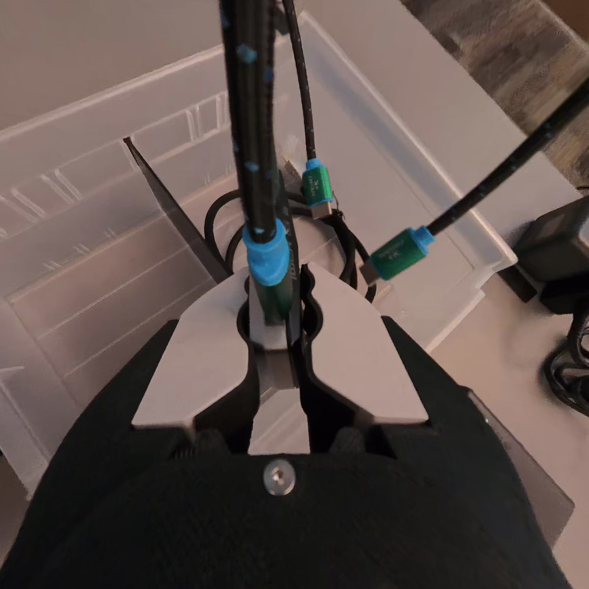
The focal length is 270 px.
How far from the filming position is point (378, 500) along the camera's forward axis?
49 millimetres

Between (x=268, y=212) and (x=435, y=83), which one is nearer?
(x=268, y=212)

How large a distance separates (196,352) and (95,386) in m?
0.17

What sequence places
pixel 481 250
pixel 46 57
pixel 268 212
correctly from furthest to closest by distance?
pixel 46 57 > pixel 481 250 > pixel 268 212

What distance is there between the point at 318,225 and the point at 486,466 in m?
0.23

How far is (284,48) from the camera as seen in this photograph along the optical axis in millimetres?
182

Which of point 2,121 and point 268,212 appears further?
point 2,121

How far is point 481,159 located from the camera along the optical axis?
1.069ft

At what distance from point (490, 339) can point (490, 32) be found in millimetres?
2154

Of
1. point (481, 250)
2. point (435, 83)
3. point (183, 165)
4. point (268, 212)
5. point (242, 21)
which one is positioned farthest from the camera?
point (435, 83)

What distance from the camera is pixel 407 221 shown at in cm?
27.7

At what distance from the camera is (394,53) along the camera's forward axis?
0.33 metres

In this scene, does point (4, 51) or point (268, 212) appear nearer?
point (268, 212)

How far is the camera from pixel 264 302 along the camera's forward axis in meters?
0.08

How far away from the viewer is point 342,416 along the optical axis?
0.225 ft

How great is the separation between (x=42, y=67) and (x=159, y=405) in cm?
34.5

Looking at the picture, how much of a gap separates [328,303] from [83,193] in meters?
0.18

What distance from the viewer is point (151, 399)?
0.222 feet

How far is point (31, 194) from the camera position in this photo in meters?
0.15

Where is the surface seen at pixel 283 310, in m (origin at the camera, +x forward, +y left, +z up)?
(0.087, 0.004, -0.005)

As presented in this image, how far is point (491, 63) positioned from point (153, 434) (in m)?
2.19

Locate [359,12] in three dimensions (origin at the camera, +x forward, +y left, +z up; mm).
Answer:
(330, -79, 348)

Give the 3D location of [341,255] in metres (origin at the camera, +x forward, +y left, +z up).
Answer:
(0.262, -0.044, 0.038)
